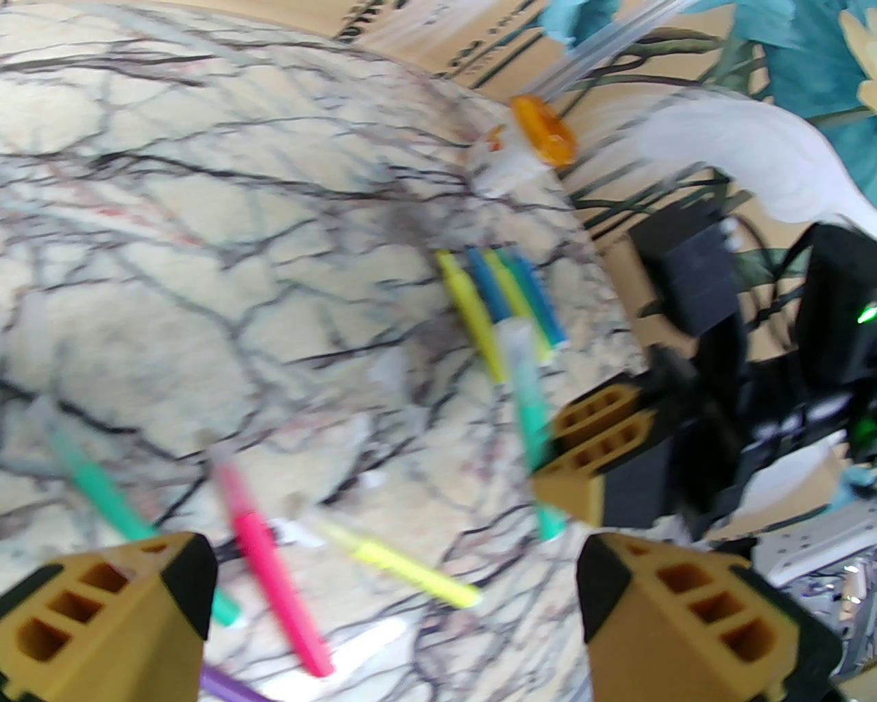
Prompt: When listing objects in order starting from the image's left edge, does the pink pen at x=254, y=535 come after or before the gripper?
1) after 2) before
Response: 2) before

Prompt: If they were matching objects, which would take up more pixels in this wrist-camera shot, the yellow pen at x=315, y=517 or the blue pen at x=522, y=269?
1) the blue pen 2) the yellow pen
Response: 2) the yellow pen

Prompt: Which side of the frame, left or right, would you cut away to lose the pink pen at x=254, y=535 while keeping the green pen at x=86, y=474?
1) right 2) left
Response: 1) right

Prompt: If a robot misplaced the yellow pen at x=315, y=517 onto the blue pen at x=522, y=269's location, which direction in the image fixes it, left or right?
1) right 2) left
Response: 2) left

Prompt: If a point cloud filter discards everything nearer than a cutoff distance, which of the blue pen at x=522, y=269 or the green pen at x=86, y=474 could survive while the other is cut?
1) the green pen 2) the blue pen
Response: 2) the blue pen

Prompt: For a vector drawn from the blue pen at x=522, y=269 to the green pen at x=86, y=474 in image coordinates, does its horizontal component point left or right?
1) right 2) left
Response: 2) left

